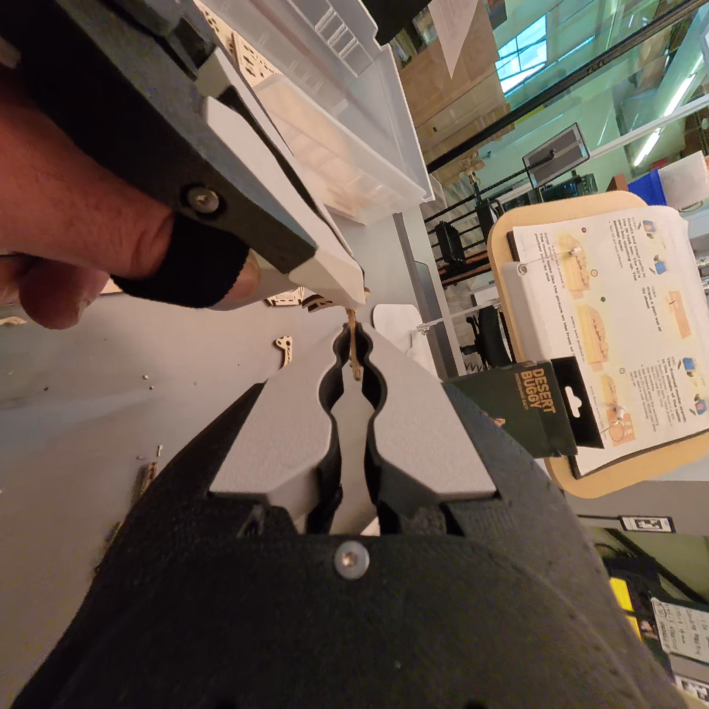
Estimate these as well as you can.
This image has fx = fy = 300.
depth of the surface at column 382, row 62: 0.400 m
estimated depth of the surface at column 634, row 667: 0.042 m
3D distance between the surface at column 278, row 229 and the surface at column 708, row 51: 4.776 m
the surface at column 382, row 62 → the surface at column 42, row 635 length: 0.601 m
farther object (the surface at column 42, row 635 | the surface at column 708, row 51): the surface at column 708, row 51
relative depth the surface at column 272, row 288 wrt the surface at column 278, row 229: 0.042 m
